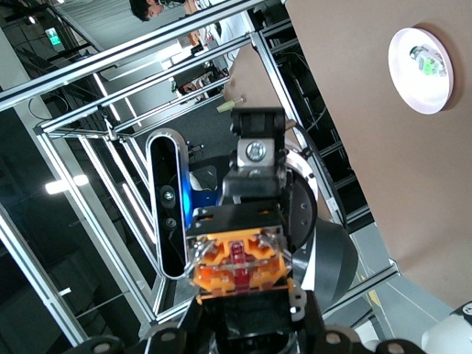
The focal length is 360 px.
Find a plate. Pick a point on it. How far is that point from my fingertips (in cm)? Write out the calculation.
Where the fingertips would meet: at (259, 309), depth ≈ 16.4 cm
Plate: at (425, 94), depth ≈ 75.0 cm
Ahead = object depth − fingertip depth = 75.0 − 16.4 = 58.6 cm
Right of the fingertips ≈ 31.4 cm
Down from the fingertips ≈ -24.3 cm
Straight-line distance = √(ahead² + right² + down²) = √(58.6² + 31.4² + (-24.3)²) = 70.8 cm
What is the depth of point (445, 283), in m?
1.090
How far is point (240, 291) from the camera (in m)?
0.125
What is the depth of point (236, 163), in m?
0.190
